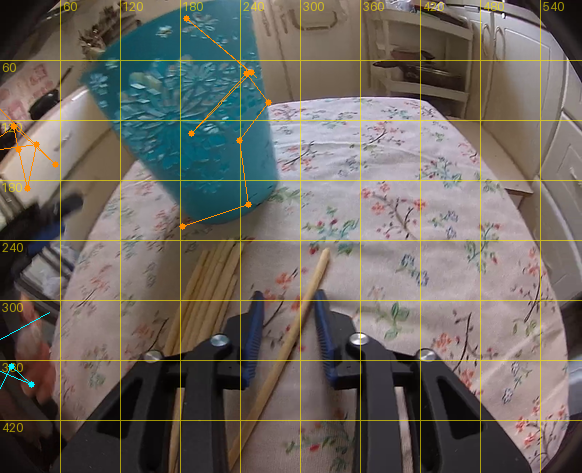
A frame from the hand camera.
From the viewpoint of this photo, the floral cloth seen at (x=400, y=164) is 18 cm away.
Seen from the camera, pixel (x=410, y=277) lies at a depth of 12 cm.
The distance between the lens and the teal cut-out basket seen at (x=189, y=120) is 10 cm.
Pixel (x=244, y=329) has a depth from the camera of 9 cm.
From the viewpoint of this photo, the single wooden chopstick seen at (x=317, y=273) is 14 cm away.
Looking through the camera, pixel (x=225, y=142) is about 13 cm away.
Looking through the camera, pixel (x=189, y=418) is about 4 cm away.
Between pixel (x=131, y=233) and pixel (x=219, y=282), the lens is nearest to pixel (x=219, y=282).
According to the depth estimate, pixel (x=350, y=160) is 20 cm from the camera.
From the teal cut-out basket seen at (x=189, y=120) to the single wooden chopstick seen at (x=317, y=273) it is 12 cm.
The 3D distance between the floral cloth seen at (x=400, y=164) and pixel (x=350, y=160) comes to 5 cm.
